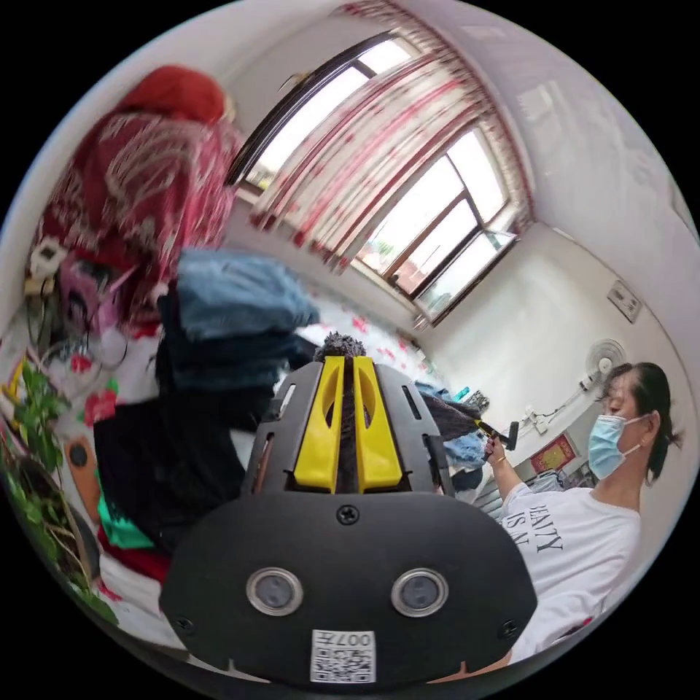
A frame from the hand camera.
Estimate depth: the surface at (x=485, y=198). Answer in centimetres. 159 centimetres
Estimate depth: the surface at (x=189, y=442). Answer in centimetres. 29 centimetres
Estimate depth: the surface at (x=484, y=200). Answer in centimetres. 161 centimetres
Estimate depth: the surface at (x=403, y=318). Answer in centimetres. 223 centimetres
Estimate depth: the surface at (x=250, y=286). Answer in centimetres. 38 centimetres
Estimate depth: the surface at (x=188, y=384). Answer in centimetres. 36 centimetres
